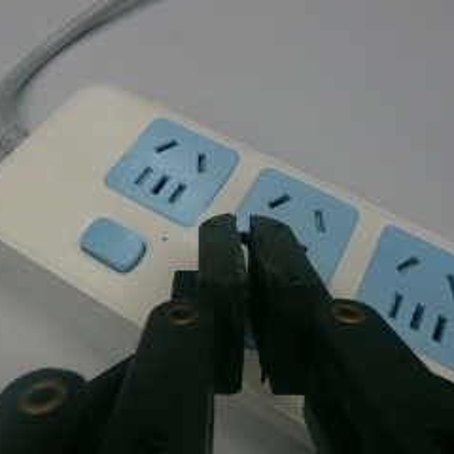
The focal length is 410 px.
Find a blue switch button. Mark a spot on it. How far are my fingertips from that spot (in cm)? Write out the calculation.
Where the fingertips would meet: at (238, 250), depth: about 11.2 cm
Blue switch button: at (112, 243), depth: about 11.9 cm
Ahead = object depth - fingertip depth = 11.9 - 11.2 = 0.7 cm
Right of the fingertips: about -3.6 cm
Down from the fingertips: about -0.2 cm
Total distance = sqrt(ahead^2 + right^2 + down^2) = sqrt(0.7^2 + (-3.6)^2 + (-0.2)^2) = 3.7 cm
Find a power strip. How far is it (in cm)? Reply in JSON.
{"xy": [95, 201], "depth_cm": 12.7}
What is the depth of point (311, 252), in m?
0.121
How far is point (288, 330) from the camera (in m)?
0.075
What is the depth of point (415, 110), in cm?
19.4
